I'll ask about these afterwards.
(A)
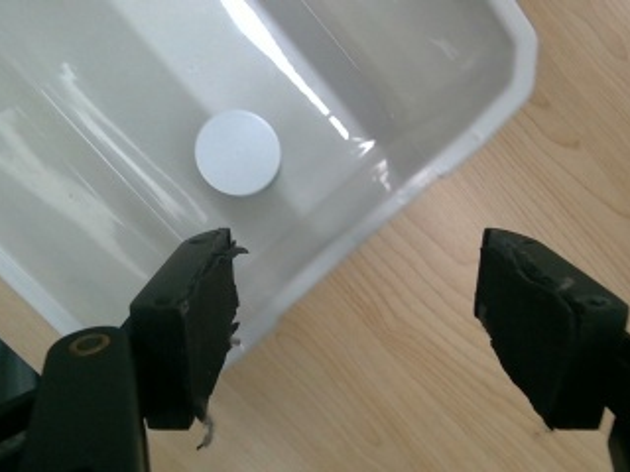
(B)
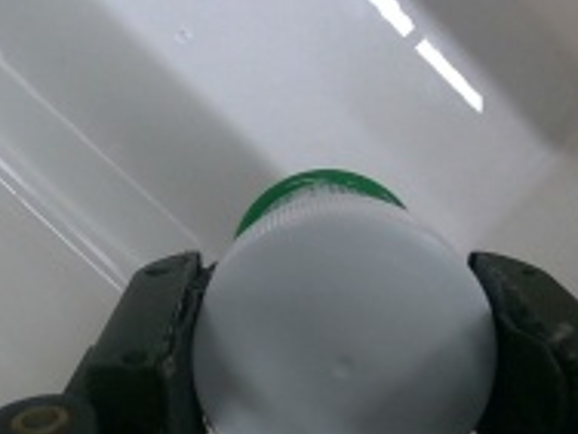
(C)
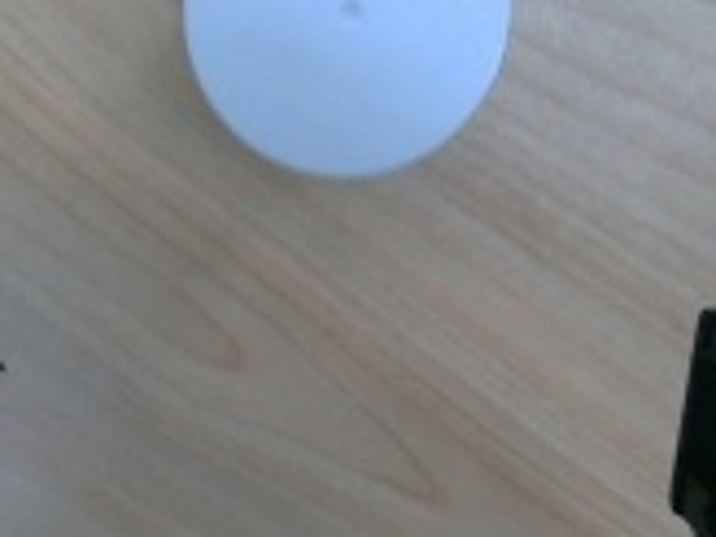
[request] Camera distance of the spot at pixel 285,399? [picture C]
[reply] about 18.2 centimetres
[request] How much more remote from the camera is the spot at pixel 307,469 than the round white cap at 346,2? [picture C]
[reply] about 6.9 centimetres
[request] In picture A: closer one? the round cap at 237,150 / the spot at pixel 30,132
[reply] the round cap at 237,150
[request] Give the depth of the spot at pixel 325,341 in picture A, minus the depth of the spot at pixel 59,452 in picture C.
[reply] 9.7 centimetres
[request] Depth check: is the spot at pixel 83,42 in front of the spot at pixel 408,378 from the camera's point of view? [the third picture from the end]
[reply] yes
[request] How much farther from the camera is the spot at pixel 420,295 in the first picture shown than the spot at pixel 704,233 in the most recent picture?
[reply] 8.8 centimetres
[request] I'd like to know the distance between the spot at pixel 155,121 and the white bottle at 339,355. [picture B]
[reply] about 14.1 centimetres
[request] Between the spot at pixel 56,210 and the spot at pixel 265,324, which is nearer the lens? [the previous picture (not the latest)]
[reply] the spot at pixel 265,324
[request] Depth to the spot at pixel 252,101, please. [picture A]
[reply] about 25.3 centimetres
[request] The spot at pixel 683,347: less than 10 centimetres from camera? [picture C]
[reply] no
